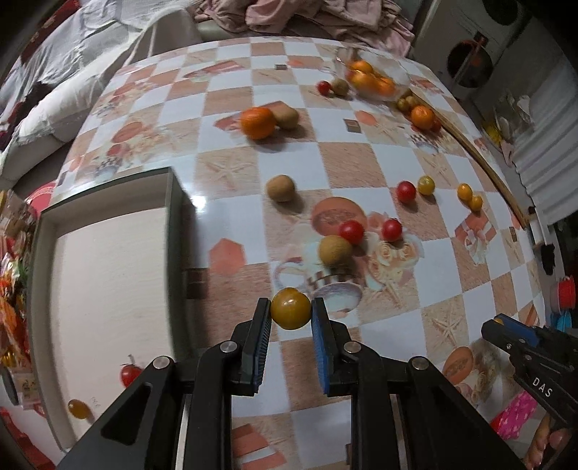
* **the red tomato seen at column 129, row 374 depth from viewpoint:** 11.6 cm
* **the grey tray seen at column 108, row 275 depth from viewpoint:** 15.7 cm
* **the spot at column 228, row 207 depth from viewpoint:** 19.3 cm
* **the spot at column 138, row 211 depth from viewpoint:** 18.1 cm
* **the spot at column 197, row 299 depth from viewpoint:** 16.6 cm
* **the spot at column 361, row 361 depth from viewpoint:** 7.0 cm
